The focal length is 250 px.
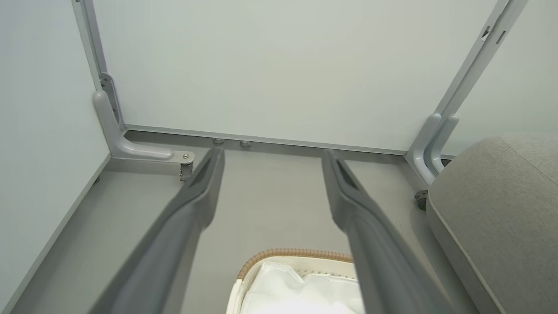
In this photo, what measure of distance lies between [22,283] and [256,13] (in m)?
0.679

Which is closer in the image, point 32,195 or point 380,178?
point 32,195

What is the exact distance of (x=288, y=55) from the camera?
0.616 metres

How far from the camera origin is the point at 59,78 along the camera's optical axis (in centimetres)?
39.3

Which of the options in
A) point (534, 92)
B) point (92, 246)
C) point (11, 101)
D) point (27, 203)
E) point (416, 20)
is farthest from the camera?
point (534, 92)

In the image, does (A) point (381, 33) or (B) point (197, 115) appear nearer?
(A) point (381, 33)

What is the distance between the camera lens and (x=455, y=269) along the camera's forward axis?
0.574 metres

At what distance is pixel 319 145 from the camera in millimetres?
817

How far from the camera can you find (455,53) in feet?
2.130

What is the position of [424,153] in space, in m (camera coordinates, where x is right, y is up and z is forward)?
(0.503, 0.013, 0.859)

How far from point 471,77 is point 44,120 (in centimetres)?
102.3

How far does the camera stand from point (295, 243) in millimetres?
610

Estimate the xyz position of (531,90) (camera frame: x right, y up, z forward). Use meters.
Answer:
(0.785, 0.206, 0.743)

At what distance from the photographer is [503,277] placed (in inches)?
17.80

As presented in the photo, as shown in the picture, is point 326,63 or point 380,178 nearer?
point 326,63

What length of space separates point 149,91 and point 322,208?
1.915 ft

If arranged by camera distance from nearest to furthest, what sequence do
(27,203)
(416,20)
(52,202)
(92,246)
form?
(27,203), (52,202), (92,246), (416,20)

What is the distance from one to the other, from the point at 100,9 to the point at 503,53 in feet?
3.419

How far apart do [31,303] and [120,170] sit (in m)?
0.354

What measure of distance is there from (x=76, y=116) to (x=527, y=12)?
1094mm

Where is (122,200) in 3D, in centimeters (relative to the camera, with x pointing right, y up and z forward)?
(-40.4, -11.3, 61.0)

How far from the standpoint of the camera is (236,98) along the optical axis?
681 mm

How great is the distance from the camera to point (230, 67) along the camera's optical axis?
0.621 m
